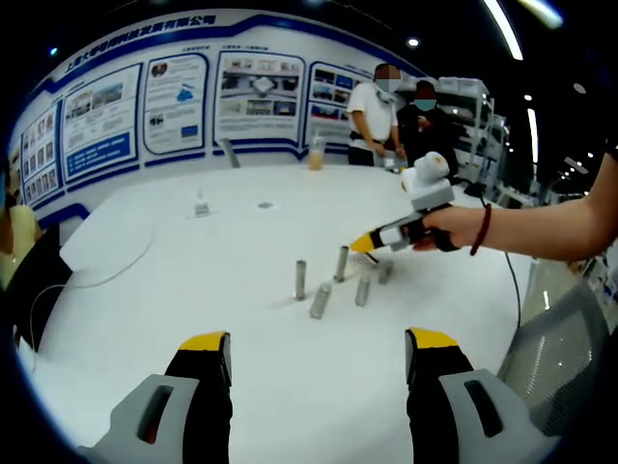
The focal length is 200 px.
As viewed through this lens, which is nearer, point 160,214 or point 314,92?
point 160,214

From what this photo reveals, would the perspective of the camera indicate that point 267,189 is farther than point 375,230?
Yes

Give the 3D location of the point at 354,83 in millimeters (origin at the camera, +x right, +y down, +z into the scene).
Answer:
(528, -1984, 2076)

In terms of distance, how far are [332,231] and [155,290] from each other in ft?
1.191

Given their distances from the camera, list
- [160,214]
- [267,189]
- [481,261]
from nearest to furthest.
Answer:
[481,261] → [160,214] → [267,189]

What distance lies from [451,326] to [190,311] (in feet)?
1.172

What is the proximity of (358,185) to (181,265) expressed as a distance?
0.739 meters

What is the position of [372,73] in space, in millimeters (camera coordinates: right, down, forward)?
(802, -2247, 2084)

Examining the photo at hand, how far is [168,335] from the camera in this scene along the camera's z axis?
178 mm

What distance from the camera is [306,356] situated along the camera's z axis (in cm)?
19.1

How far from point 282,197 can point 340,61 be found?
242.6cm

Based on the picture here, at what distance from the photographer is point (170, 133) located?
1.482 m

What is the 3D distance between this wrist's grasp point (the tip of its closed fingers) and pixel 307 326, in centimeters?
12.3

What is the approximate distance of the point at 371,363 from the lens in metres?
0.184

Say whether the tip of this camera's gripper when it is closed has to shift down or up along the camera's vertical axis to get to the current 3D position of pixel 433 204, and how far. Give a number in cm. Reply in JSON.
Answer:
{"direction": "up", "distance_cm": 10.2}

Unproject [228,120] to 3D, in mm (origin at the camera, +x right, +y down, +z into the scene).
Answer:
(-878, -1191, 1721)

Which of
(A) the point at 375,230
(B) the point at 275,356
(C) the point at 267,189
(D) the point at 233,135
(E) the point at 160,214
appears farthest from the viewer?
(D) the point at 233,135

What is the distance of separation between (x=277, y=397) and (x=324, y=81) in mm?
2672

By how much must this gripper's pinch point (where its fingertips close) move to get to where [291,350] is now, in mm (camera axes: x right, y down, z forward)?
(-28, 64, 81)

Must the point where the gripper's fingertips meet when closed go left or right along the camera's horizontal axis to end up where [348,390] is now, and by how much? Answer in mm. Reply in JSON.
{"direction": "right", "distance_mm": 30}

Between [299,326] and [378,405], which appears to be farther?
[299,326]

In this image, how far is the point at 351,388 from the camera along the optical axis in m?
0.159

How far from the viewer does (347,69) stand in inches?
75.69

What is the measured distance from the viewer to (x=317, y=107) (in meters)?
2.072

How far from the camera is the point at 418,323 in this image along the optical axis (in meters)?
0.233

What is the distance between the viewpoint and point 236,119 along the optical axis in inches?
68.98

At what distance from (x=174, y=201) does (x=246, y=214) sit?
0.962 feet
